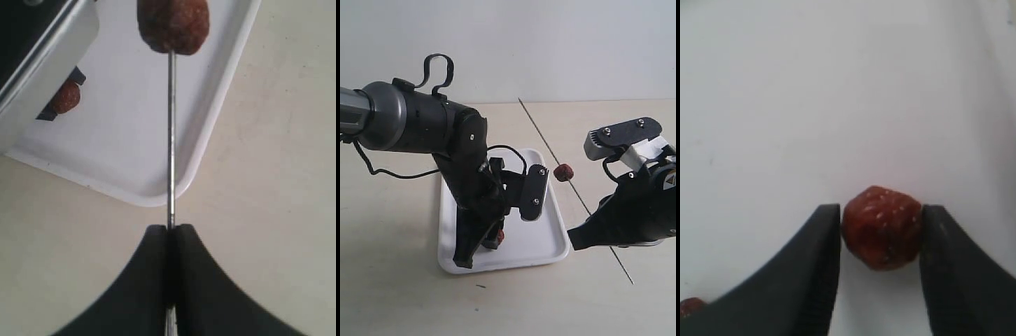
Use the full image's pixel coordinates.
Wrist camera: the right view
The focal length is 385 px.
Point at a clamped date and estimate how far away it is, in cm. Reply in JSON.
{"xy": [883, 230], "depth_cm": 11.2}
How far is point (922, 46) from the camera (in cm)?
11.8
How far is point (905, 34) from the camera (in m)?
0.118
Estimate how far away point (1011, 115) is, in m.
0.118
